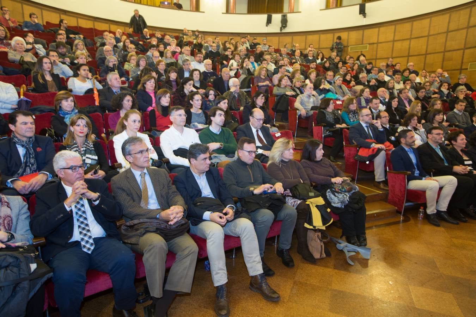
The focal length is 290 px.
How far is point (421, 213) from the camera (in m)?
3.23
